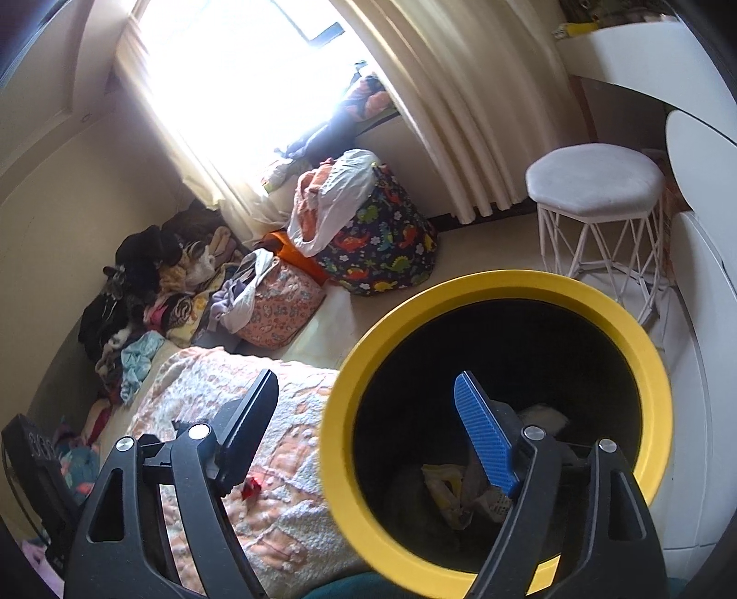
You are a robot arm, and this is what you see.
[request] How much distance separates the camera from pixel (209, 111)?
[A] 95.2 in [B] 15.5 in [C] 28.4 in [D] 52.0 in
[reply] [D] 52.0 in
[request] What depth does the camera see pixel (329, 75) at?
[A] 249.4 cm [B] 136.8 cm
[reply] [B] 136.8 cm
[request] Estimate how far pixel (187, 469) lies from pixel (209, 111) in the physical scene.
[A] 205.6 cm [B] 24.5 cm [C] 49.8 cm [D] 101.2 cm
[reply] [A] 205.6 cm
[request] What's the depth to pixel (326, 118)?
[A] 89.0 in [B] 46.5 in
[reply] [B] 46.5 in
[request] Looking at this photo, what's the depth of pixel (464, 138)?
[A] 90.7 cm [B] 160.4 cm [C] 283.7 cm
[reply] [A] 90.7 cm
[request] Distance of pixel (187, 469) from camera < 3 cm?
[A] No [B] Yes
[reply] [A] No
